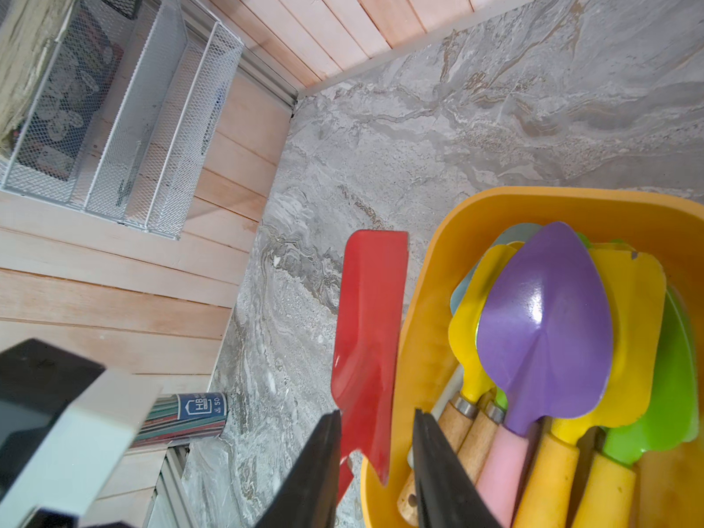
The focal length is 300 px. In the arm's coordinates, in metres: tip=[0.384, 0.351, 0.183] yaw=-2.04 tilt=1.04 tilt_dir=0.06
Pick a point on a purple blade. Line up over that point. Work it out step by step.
Purple blade: pixel (544, 342)
Going straight down, the gripper lands at: (508, 410)
Error right in the image ≈ 0.027 m
Error up in the image ≈ 0.035 m
Image right, in the arm's axes = (cos(yaw), sin(yaw)) = (cos(-2.04), sin(-2.04)) = (-0.452, -0.892)
Image up, in the arm's axes = (-sin(yaw), cos(yaw)) = (0.892, -0.452)
Move = error right * image right + error up * image up = 0.027 * (-0.452, -0.892) + 0.035 * (0.892, -0.452) = (0.019, -0.040) m
Goal = tip + move = (0.384, 0.351) + (0.019, -0.040) = (0.403, 0.311) m
Distance to move = sqrt(0.019^2 + (-0.040)^2) = 0.044 m
Already lined up (within 0.02 m)? 0.044 >= 0.02, so no
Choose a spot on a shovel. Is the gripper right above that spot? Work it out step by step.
Shovel: pixel (632, 273)
Going straight down, the gripper lands at: (508, 410)
Error right in the image ≈ 0.073 m
Error up in the image ≈ 0.061 m
Image right, in the arm's axes = (cos(yaw), sin(yaw)) = (cos(-2.04), sin(-2.04)) = (-0.452, -0.892)
Image up, in the arm's axes = (-sin(yaw), cos(yaw)) = (0.892, -0.452)
Move = error right * image right + error up * image up = 0.073 * (-0.452, -0.892) + 0.061 * (0.892, -0.452) = (0.021, -0.093) m
Goal = tip + move = (0.384, 0.351) + (0.021, -0.093) = (0.405, 0.258) m
Distance to move = sqrt(0.021^2 + (-0.093)^2) = 0.095 m
Lined up (within 0.02 m)? 0.095 >= 0.02, so no
